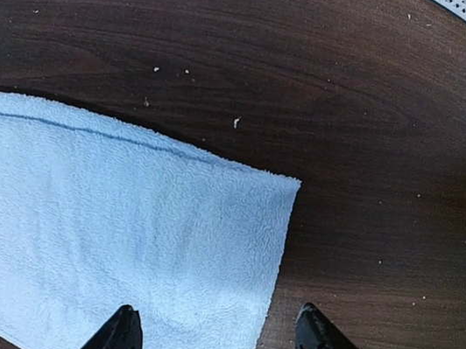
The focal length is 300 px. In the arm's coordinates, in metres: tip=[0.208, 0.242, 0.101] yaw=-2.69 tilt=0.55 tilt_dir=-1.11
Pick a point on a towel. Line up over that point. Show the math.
Towel: at (71, 213)
Going straight down, the gripper lands at: (218, 269)
Offset right in the image ≈ -0.093 m
Offset up in the image ≈ 0.034 m
Image right, in the arm's axes = (cos(yaw), sin(yaw)) = (cos(-2.69), sin(-2.69)) = (-0.900, -0.436)
Image up, in the arm's axes = (-sin(yaw), cos(yaw)) = (0.436, -0.900)
Move = offset right · image right + offset up · image up = -0.093 · (-0.900, -0.436) + 0.034 · (0.436, -0.900) = (0.099, 0.010) m
Target = tip + move = (0.208, 0.242) + (0.099, 0.010) = (0.307, 0.252) m
Distance to move = √(0.099² + 0.010²) = 0.100 m
Lined up to begin with (within 0.02 m)? 0.100 ≥ 0.02, so no
